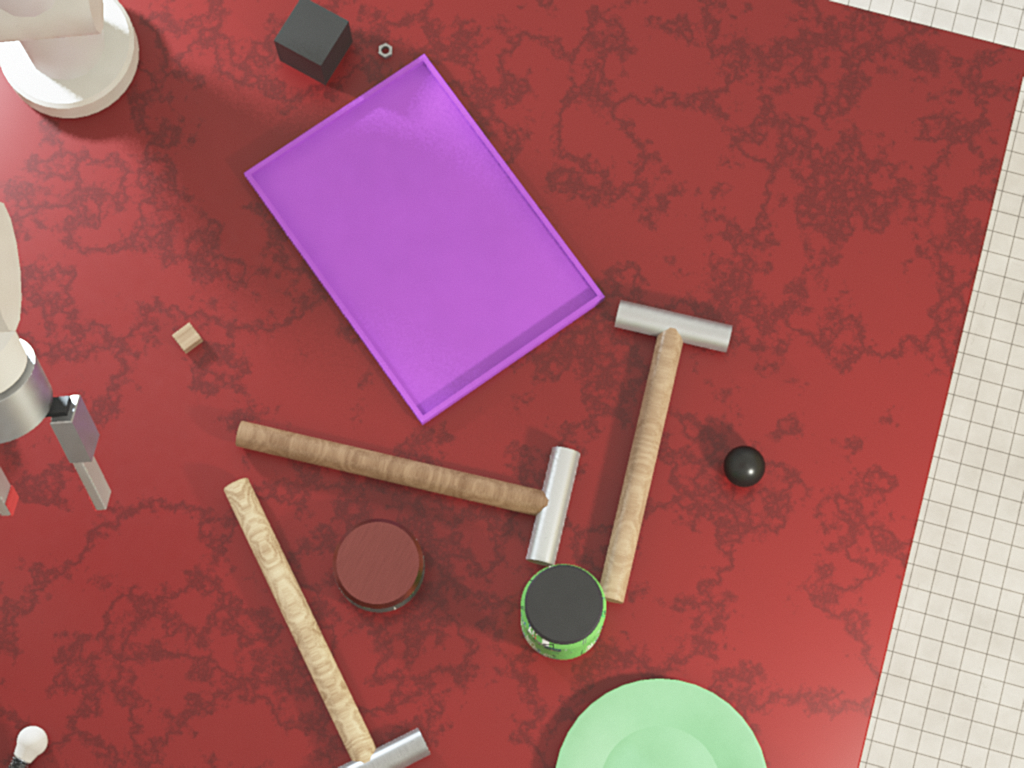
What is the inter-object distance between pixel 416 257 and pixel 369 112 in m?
0.157

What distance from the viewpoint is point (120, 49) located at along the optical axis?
6.973 feet

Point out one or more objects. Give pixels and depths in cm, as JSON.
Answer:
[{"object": "tray", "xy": [424, 238], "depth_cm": 211.4}, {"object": "ball", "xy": [744, 466], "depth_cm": 202.4}]

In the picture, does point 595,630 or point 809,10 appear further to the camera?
point 809,10

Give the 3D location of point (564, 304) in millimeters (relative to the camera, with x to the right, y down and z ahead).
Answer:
(51, -77, 2098)

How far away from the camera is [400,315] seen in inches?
82.53

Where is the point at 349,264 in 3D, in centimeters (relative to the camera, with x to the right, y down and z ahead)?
(-15.9, -11.7, 210.8)

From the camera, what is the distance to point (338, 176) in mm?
2128

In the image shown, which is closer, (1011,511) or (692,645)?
(692,645)

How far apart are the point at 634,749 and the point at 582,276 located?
45.6 cm

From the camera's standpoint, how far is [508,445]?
2070 mm

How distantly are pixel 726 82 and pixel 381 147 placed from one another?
350 millimetres

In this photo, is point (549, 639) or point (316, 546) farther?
point (316, 546)

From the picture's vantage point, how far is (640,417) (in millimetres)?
2056

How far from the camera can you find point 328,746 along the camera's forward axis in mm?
2006

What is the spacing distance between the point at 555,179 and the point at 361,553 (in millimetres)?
421

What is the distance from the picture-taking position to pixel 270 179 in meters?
2.128

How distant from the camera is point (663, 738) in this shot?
6.570ft
